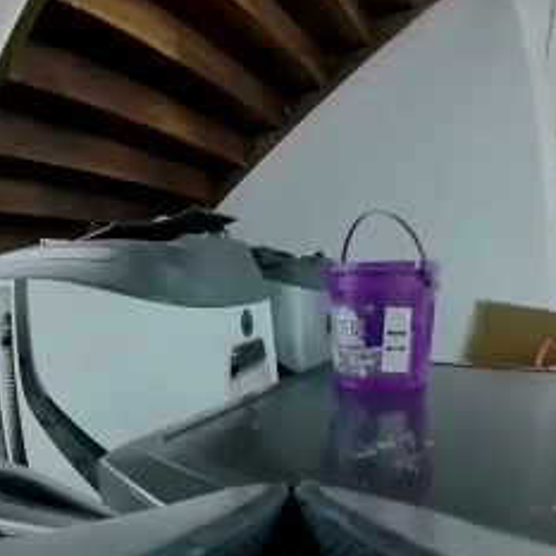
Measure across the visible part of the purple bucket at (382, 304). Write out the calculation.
Physical span ≈ 13.6 cm
Opposite edges: (330, 301), (433, 301)
Span in pixels = 433 - 330 = 103 px
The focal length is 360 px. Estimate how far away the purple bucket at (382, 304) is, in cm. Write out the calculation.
Depth = focal length * physical span / span in pixels = 360 * 13.6 / 103 = 47.5 cm
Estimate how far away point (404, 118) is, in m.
1.434
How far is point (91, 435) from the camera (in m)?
0.482
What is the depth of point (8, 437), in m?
0.518
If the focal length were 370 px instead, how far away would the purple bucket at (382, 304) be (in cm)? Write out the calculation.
Depth = focal length * physical span / span in pixels = 370 * 13.6 / 103 = 48.9 cm
